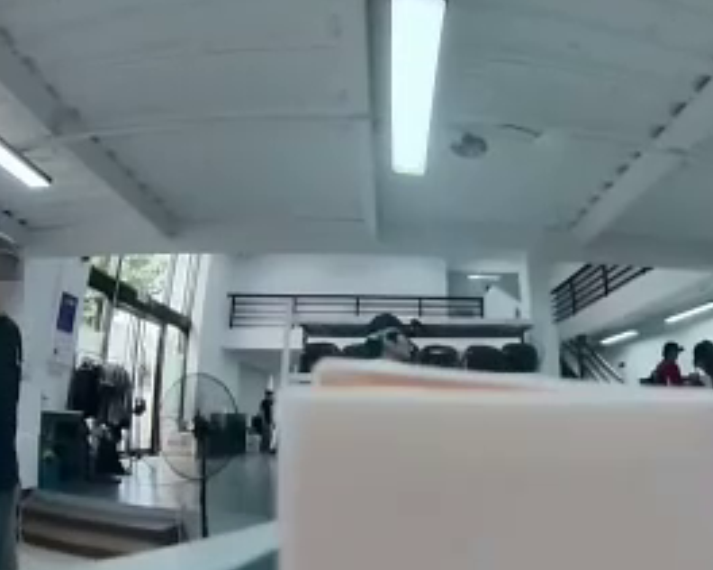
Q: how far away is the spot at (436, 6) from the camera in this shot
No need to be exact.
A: 4ft
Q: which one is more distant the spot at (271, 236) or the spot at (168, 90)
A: the spot at (271, 236)
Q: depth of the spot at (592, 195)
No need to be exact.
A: 10ft
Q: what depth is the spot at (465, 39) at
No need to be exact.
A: 6ft
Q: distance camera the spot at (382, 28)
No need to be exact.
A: 6ft
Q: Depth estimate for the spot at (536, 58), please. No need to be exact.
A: 6ft
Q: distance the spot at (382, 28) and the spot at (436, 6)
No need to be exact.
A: 2ft
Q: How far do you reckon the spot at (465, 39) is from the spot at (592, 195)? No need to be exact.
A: 6ft
